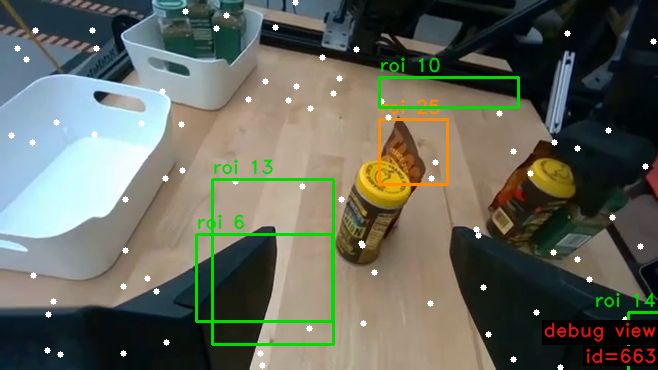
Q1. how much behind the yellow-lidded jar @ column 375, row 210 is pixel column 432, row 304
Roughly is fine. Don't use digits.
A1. Forty-eight millimetres.

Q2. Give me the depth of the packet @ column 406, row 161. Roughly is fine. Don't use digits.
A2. Three hundred twenty-one millimetres.

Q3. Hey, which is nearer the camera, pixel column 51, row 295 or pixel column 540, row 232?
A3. Pixel column 51, row 295.

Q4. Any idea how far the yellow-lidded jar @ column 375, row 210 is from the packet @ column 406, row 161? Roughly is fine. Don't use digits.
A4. Sixty-five millimetres.

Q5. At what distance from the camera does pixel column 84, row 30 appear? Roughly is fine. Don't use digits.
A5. Two thousand one hundred forty-four millimetres.

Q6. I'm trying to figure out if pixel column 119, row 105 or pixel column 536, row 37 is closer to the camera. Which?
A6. Pixel column 119, row 105.

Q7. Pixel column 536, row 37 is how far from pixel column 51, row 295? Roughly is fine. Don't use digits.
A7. One thousand three hundred sixty-seven millimetres.

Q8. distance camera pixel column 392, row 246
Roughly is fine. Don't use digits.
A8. Three hundred seventy-seven millimetres.

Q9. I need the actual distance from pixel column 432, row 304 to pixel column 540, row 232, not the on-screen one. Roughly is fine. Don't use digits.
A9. One hundred sixty-three millimetres.

